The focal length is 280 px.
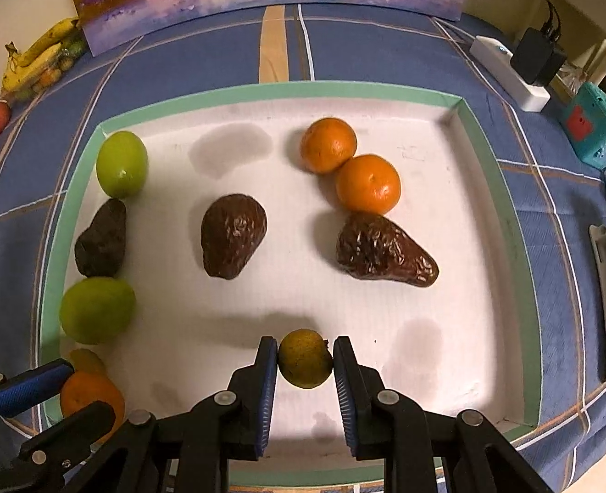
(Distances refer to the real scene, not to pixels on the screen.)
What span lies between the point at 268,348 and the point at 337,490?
0.309ft

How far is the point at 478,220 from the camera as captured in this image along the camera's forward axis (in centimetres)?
16.2

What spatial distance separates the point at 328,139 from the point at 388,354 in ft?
0.393

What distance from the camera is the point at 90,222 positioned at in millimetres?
166

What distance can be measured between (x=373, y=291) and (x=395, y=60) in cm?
22.8

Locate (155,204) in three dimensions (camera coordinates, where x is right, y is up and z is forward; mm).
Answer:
(-98, 30, 169)

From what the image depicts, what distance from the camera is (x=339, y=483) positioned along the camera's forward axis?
0.287 feet

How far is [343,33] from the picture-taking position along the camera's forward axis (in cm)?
24.0

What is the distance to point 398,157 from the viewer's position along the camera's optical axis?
0.586ft

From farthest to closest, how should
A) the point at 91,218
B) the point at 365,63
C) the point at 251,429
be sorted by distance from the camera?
1. the point at 365,63
2. the point at 91,218
3. the point at 251,429

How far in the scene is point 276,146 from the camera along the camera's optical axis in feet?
0.599

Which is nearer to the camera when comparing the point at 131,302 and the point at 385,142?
the point at 131,302

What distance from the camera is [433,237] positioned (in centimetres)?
15.8

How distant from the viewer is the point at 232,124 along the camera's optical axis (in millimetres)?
191

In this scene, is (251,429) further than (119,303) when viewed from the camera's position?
No

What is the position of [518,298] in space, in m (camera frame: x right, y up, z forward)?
(0.126, -0.027, 0.127)

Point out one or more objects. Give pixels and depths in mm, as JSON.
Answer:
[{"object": "small greenish-yellow citrus", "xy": [306, 359], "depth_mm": 111}, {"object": "tray", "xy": [519, 251], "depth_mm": 129}]

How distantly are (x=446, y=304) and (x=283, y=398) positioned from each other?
10.3 cm
